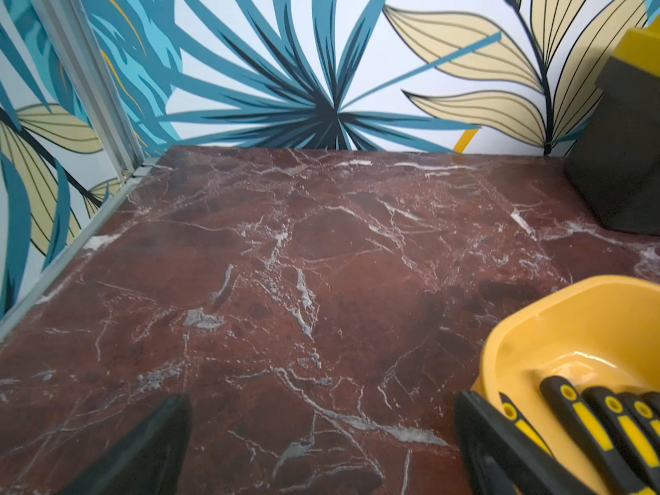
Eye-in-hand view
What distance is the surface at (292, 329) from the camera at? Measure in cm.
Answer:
21.6 cm
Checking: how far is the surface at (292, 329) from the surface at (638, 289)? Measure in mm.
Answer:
225 mm
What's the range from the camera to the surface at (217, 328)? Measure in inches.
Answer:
8.4 in
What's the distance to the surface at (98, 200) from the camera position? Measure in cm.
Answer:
38.5 cm
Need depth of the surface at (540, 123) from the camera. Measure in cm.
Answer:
43.1 cm
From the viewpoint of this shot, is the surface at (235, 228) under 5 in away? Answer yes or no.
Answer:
No
